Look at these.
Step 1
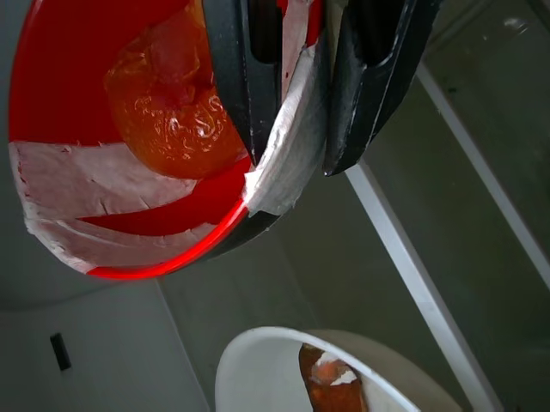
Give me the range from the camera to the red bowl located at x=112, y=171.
The red bowl located at x=112, y=171 is at a depth of 0.149 m.
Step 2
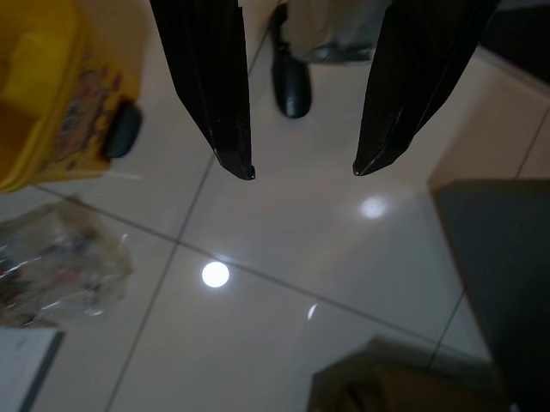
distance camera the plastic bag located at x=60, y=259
The depth at the plastic bag located at x=60, y=259 is 0.558 m.
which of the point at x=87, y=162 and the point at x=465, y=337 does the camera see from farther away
From the camera's viewpoint, the farther of the point at x=87, y=162 and the point at x=465, y=337 is the point at x=465, y=337.
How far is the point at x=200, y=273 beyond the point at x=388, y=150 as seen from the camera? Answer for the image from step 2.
Depth-wise, the point at x=200, y=273 exceeds the point at x=388, y=150 by 0.564 m.
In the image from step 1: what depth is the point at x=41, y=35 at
The point at x=41, y=35 sits 0.137 m from the camera.
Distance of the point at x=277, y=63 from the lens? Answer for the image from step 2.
The point at x=277, y=63 lies at roughly 0.574 m from the camera.
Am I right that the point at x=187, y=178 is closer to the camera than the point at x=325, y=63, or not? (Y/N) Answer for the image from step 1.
N
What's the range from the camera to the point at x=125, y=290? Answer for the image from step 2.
The depth of the point at x=125, y=290 is 0.623 m.
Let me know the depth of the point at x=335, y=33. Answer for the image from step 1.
The point at x=335, y=33 lies at roughly 0.071 m from the camera.
